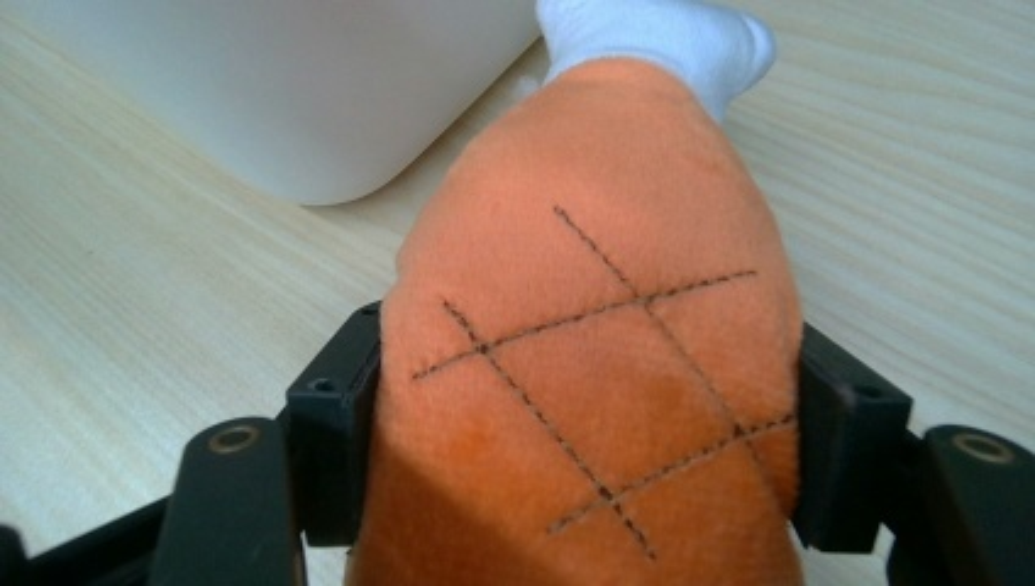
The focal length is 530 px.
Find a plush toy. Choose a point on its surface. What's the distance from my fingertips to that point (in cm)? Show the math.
Where the fingertips would meet: pixel (558, 323), depth ≈ 11.2 cm
Plush toy: pixel (584, 450), depth ≈ 6.6 cm
Forward = object depth - fingertip depth = 6.6 - 11.2 = -4.6 cm
Right of the fingertips ≈ 0.0 cm
Down from the fingertips ≈ 1.3 cm
Total distance = √(forward² + right² + down²) = √((-4.6)² + 0.0² + 1.3²) = 4.8 cm
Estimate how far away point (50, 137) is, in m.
0.18
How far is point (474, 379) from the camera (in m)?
0.07
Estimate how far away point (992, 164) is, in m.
0.16
